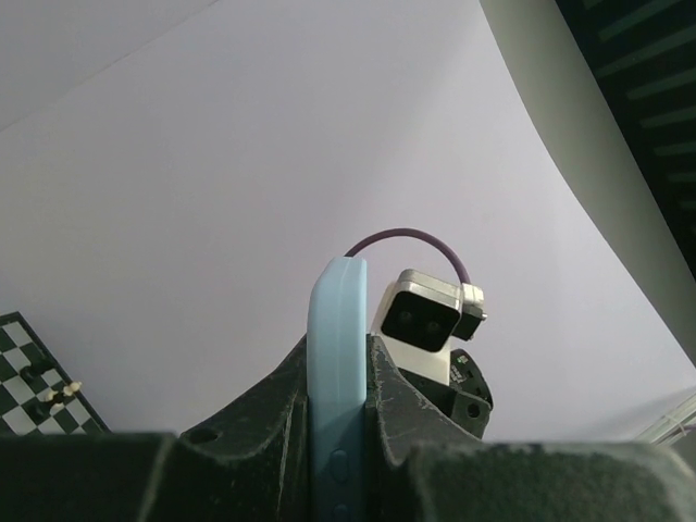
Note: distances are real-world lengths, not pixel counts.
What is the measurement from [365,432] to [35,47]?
845mm

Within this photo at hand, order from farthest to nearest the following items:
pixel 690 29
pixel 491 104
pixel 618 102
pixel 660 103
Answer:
pixel 618 102 > pixel 660 103 > pixel 690 29 > pixel 491 104

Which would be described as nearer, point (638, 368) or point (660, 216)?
point (638, 368)

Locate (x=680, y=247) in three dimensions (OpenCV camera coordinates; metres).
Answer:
(1.737, -0.071, 2.343)

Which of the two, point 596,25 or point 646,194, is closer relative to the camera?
point 596,25

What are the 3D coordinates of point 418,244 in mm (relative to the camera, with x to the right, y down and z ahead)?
(123, -29, 812)

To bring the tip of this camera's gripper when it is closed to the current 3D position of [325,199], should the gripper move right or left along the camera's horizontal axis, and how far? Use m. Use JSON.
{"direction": "left", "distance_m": 0.035}

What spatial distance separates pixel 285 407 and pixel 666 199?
2747 millimetres

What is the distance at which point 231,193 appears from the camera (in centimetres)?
76.7

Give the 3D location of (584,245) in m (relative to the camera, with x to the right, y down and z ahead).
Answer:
(0.437, -0.029, 0.840)

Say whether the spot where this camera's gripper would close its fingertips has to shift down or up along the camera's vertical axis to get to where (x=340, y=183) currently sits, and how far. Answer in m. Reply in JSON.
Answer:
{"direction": "up", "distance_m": 0.156}

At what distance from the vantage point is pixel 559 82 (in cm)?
219.8

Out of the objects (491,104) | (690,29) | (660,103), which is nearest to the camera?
(491,104)

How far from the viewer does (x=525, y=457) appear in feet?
0.11

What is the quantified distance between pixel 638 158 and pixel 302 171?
7.204 feet

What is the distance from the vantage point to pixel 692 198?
2.16m

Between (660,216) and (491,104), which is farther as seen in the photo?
(660,216)

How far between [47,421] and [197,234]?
330 mm

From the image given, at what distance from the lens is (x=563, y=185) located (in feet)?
2.74

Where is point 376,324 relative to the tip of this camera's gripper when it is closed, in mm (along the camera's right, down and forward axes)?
(20, 16, 158)

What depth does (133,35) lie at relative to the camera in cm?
72.4

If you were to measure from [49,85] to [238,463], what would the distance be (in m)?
0.85

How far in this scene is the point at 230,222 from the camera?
0.77 metres

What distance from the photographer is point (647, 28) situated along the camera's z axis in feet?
6.07

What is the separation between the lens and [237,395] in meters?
0.78

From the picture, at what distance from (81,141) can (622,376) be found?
101.0cm

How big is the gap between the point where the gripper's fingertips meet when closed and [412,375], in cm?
14.8
